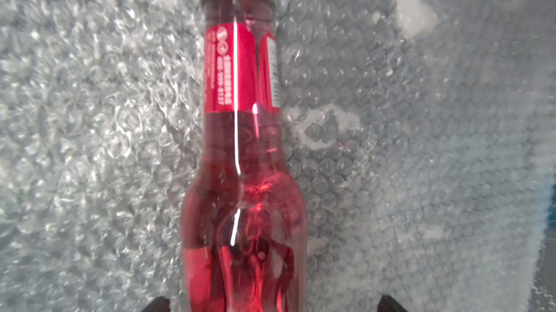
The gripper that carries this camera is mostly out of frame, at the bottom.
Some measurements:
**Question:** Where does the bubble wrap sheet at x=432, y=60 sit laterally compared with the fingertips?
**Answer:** 98 millimetres to the right

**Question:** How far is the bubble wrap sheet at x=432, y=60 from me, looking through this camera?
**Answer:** Around 146 millimetres

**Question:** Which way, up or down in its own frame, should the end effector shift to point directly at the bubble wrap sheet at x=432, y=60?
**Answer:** Up

